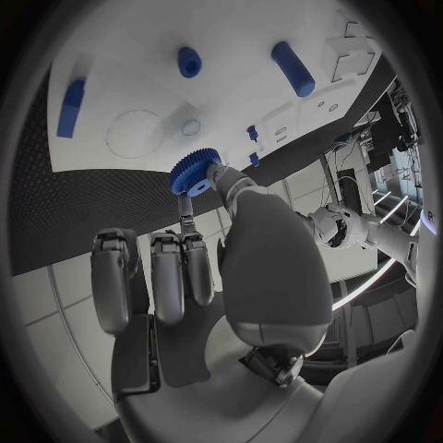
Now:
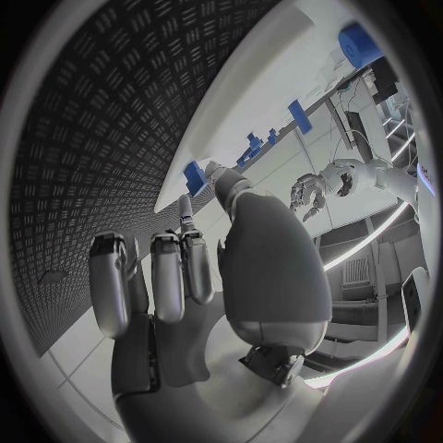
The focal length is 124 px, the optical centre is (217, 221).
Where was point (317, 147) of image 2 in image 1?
[303, 203]
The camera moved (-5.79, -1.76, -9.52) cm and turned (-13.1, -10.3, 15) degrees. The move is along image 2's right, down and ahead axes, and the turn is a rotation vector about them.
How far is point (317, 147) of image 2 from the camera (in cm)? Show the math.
Match in image 1: (303, 203)
Lens distortion: too large to triangulate
Estimated depth ≈ 103.1 cm
